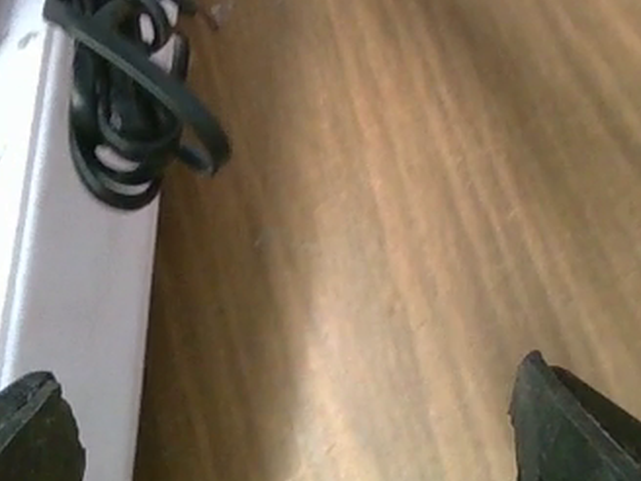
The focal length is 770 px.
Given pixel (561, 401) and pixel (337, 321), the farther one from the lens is pixel (337, 321).
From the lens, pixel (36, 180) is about 0.137 metres away.
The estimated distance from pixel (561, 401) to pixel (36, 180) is 0.098 metres.
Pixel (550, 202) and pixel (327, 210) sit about 0.043 metres from each other.
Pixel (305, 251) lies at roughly 0.152 metres from the camera.
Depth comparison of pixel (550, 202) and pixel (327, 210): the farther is pixel (327, 210).
